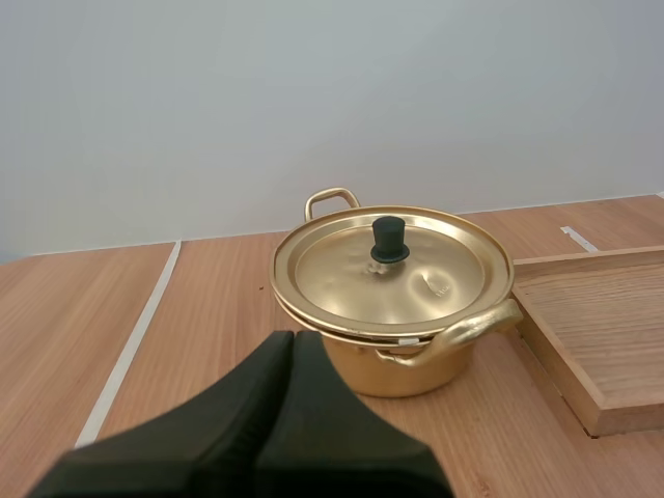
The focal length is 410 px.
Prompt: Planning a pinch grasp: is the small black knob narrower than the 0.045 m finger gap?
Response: Yes.

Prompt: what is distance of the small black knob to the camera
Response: 0.27 m.

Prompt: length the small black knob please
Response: 0.03 m.

